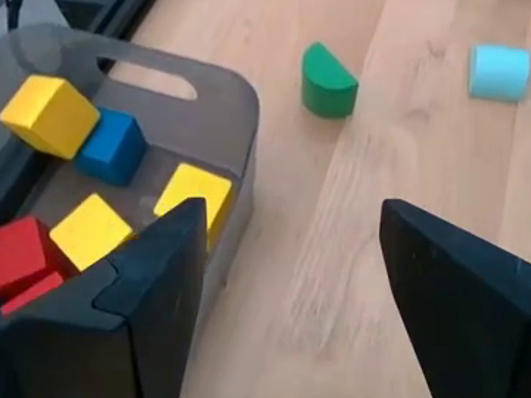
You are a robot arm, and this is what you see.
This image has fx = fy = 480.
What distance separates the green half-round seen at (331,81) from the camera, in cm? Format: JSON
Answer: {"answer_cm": 26.7}
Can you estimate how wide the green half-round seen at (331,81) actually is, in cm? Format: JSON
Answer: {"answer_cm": 3.2}
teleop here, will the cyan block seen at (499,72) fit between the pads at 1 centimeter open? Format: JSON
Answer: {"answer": false}
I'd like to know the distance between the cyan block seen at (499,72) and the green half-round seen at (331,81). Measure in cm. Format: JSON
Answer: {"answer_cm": 10.1}
